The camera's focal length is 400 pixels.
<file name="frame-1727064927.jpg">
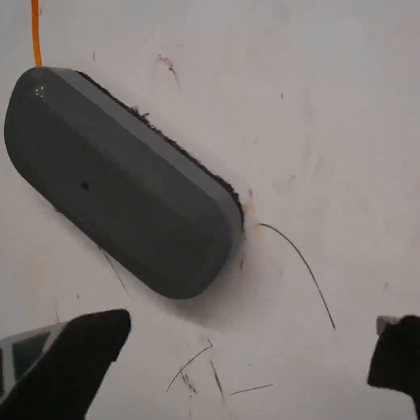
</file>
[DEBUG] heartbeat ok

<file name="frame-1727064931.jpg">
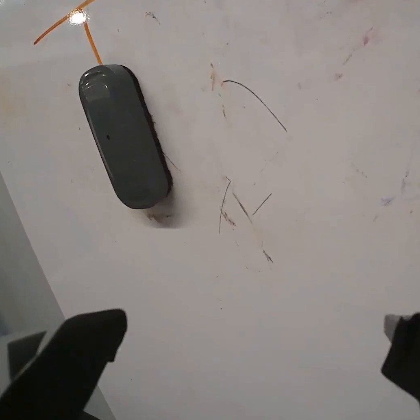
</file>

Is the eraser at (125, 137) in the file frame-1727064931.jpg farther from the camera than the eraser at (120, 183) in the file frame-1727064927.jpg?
yes
